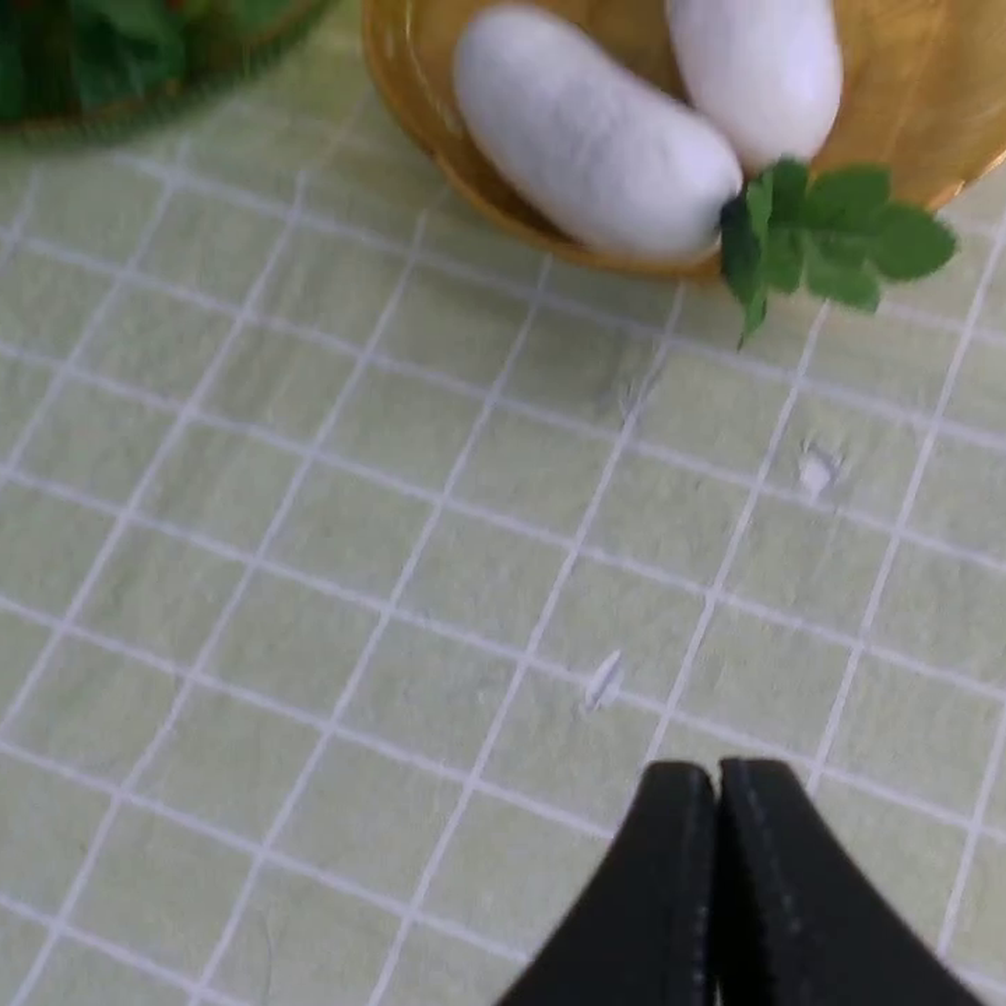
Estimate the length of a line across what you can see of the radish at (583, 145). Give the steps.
Real size ≈ 5.5 cm
Edges: (538, 210), (634, 75)
Size in the image = √((634 − 538)² + (210 − 75)²) = 166 px
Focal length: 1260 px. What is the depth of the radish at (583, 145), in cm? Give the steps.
Distance = focal length × real size / size in the image = 1260 × 5.5 / 166 = 41.7 cm
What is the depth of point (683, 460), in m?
0.428
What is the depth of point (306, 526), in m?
0.426
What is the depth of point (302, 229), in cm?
47.0
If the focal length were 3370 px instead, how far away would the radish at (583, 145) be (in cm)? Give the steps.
Distance = focal length × real size / size in the image = 3370 × 5.5 / 166 = 111.7 cm
